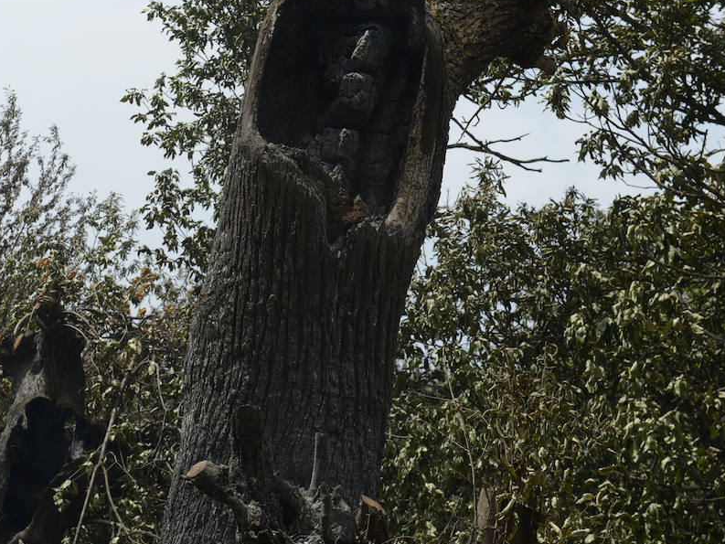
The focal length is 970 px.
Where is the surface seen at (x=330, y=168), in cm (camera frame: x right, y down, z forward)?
(-16, -51, 477)

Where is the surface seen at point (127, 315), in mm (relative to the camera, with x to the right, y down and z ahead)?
(-2022, 380, 8243)

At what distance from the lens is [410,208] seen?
469 cm

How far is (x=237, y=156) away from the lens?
4.62 meters

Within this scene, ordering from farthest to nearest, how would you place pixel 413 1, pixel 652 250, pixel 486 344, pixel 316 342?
pixel 486 344
pixel 652 250
pixel 413 1
pixel 316 342

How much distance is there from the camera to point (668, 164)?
22.4 feet

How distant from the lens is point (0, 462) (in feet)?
25.4

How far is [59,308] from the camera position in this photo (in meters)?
8.00

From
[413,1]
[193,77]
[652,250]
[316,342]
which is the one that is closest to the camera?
[316,342]

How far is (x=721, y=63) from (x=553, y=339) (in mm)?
2991

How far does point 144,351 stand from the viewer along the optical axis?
8112 mm

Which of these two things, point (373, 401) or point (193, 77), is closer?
point (373, 401)

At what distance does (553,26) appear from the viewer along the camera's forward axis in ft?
19.9

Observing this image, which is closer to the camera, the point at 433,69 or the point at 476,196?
the point at 433,69

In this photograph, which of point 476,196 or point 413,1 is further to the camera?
point 476,196

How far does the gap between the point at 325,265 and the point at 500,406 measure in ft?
3.30

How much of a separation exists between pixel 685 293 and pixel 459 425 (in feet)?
8.07

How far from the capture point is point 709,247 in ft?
22.1

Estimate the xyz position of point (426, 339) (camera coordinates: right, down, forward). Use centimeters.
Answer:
(56, 60, 872)

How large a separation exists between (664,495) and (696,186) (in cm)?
205

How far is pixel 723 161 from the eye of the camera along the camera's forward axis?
22.2ft

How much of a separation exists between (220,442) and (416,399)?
4598 millimetres

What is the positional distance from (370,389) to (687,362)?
9.72 feet
